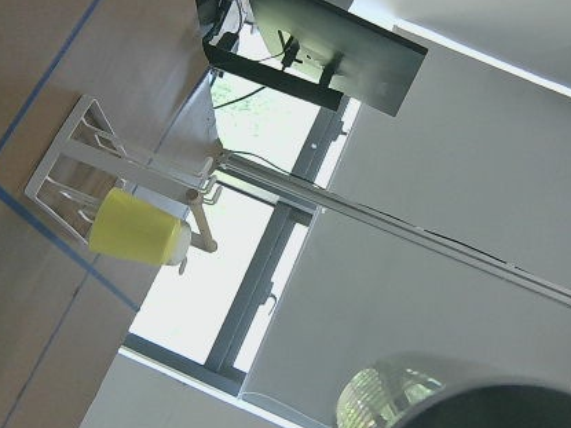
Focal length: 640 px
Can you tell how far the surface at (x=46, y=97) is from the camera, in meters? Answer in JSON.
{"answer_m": 0.653}
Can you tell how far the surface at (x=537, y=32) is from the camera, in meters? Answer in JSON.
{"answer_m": 2.581}
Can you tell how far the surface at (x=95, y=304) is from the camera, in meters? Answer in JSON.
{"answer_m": 1.079}
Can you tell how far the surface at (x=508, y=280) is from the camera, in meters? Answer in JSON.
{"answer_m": 1.396}
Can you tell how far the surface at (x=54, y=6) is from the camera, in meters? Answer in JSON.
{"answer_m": 0.599}
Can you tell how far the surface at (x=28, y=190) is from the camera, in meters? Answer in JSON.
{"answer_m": 0.698}
